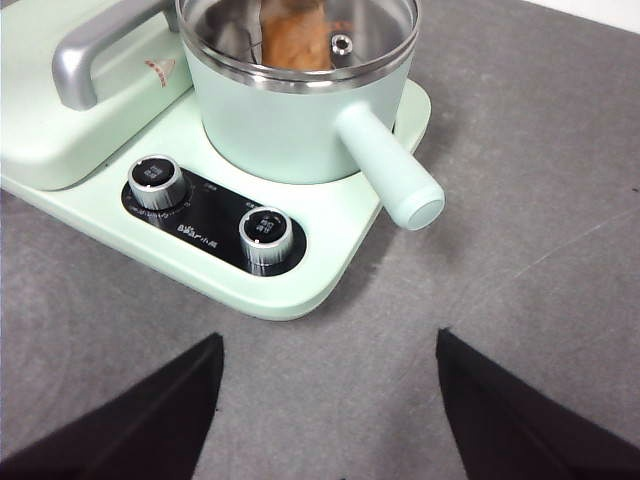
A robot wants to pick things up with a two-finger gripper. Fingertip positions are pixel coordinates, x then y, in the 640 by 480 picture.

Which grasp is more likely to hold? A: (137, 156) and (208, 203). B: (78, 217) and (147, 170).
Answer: A

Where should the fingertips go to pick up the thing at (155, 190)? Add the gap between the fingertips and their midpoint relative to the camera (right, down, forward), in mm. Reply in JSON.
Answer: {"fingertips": [[127, 213], [187, 164]], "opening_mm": 54, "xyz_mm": [-116, -34, 309]}

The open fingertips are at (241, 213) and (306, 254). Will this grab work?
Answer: Yes

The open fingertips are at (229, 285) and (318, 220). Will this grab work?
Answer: No

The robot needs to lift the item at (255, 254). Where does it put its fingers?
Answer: [[224, 243], [308, 237]]

